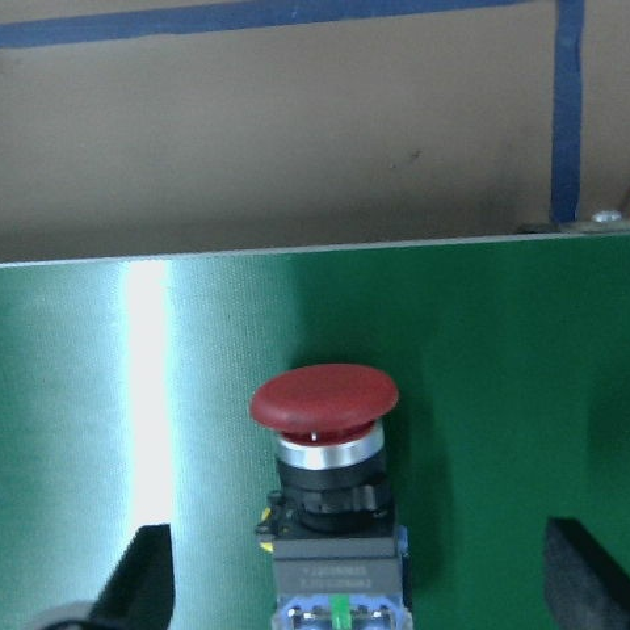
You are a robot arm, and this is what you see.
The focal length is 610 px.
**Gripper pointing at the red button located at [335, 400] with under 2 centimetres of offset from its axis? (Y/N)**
N

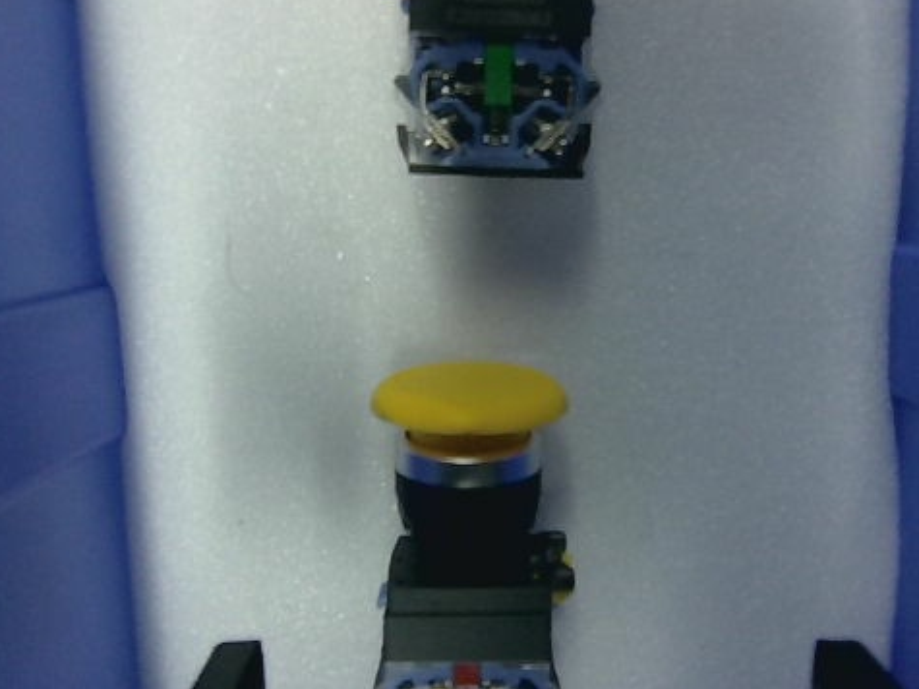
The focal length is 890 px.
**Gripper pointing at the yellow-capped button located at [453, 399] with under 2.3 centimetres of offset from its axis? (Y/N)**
N

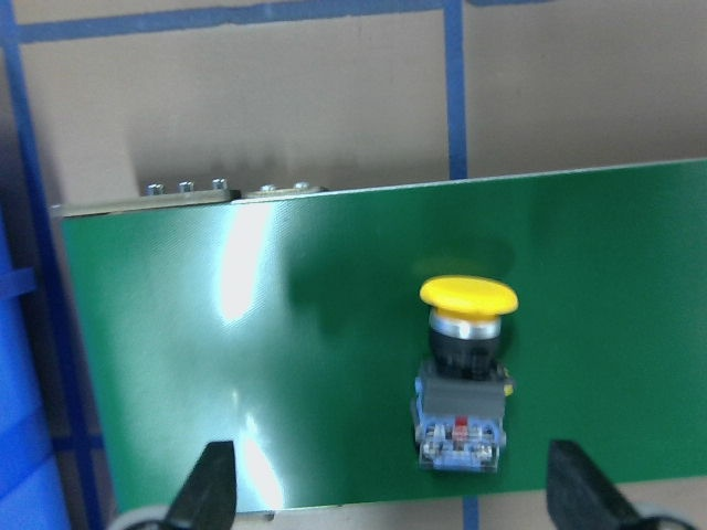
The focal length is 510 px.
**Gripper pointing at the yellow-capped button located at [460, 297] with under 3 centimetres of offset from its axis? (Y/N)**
N

